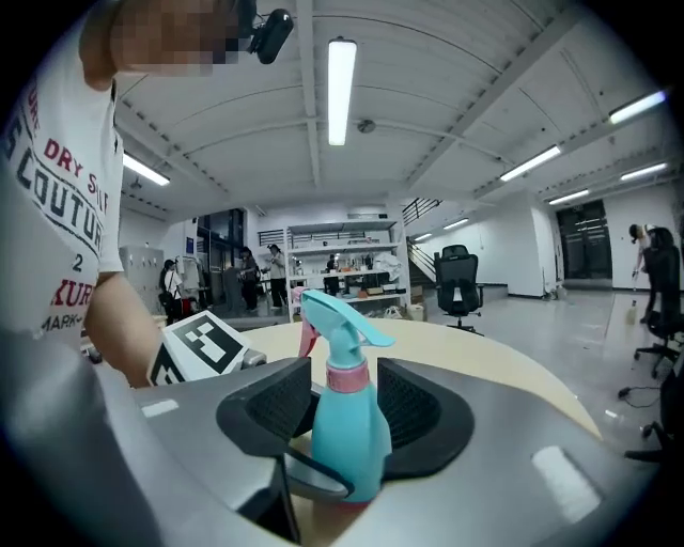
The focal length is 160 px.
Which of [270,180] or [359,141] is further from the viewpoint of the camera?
[270,180]

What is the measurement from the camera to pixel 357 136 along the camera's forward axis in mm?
1776

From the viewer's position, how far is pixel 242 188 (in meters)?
2.616

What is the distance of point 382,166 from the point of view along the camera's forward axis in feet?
8.144

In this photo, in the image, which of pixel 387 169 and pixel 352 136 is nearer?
pixel 352 136

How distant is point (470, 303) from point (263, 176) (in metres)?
3.645

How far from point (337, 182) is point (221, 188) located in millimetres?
2245

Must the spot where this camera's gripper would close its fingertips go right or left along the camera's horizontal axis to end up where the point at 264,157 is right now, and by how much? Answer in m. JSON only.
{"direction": "left", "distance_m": 1.159}

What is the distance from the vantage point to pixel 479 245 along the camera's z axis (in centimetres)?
415.0

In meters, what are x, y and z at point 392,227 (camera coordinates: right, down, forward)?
(0.955, -0.939, 2.898)

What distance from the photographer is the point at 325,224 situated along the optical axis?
256.0 cm

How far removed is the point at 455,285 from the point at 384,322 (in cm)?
149.1

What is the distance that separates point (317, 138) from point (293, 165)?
2.233 feet

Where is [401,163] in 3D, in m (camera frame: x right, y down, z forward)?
(1.039, -1.986, 2.402)

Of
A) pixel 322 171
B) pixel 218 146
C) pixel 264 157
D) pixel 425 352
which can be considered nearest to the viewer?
pixel 425 352

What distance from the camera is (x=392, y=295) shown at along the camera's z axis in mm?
2508

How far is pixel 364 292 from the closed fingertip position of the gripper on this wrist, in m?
2.522

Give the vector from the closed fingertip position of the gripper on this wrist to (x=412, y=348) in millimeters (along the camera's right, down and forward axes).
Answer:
(213, 161, 325)

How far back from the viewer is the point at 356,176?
110.05 inches

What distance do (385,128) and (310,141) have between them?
99.9 centimetres

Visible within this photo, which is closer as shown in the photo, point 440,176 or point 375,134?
point 375,134

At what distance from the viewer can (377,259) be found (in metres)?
2.622

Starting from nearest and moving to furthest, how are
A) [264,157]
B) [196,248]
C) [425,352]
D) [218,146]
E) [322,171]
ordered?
[425,352] → [218,146] → [264,157] → [322,171] → [196,248]

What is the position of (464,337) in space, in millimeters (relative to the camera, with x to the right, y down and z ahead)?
(385, 191, 418)

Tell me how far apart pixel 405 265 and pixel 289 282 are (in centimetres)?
188.9

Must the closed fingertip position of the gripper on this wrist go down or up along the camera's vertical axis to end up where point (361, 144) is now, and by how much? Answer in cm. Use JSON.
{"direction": "up", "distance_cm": 197.9}

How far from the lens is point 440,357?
351 millimetres
